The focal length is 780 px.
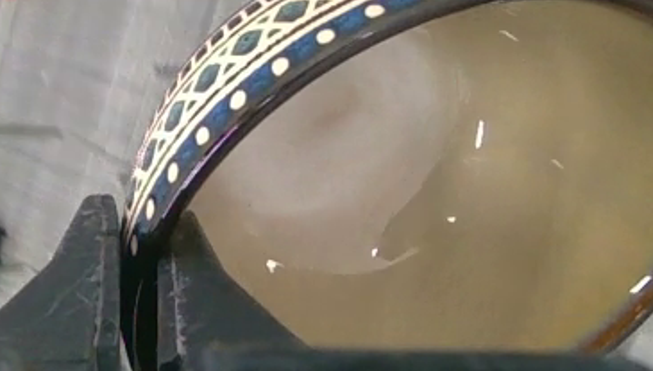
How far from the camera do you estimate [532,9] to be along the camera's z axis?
0.501 feet

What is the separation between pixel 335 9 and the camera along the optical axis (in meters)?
0.11

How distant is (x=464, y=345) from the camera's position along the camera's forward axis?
18.1 centimetres

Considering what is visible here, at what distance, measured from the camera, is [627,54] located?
15.4 centimetres

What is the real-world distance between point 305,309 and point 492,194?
0.157ft

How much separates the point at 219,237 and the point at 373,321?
41mm

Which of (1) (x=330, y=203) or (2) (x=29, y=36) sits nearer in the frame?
(1) (x=330, y=203)

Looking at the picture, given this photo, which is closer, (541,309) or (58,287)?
(58,287)

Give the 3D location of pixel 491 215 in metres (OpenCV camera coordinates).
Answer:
(0.035, 0.006, 0.181)

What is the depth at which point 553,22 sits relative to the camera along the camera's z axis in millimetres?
154

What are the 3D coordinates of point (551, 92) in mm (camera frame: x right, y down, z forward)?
(44, -19, 166)

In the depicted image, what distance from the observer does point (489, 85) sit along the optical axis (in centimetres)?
16.9

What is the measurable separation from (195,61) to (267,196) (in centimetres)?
4.8

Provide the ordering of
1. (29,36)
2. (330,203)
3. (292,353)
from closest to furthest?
(292,353) < (330,203) < (29,36)

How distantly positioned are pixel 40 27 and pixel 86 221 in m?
0.42

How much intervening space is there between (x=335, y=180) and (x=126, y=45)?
32.0 cm

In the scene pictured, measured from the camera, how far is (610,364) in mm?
39

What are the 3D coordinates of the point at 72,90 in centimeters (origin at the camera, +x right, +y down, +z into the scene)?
(-16.4, -6.1, 48.1)

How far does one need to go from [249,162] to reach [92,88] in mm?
339

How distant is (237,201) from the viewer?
0.17 meters

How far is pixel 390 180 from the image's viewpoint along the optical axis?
179 mm

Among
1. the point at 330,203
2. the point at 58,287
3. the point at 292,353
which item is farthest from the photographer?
the point at 330,203
